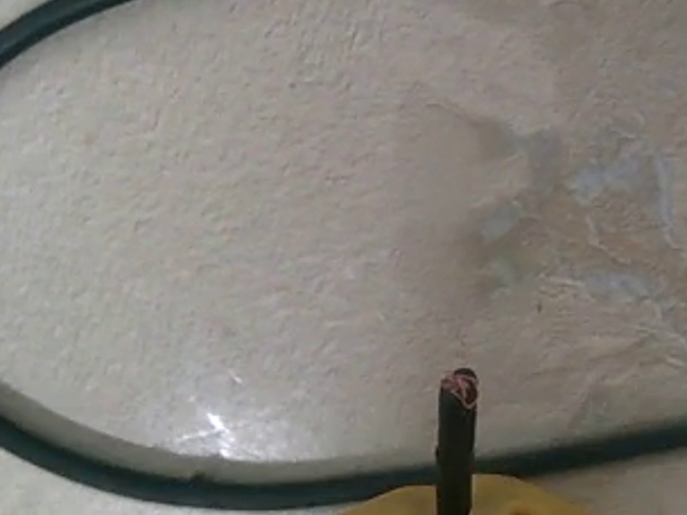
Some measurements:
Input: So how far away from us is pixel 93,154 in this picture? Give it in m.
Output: 0.101 m.
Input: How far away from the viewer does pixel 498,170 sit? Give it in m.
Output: 0.090 m.
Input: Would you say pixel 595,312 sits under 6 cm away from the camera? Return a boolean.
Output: False
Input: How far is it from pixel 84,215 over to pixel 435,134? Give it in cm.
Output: 4.1 cm.
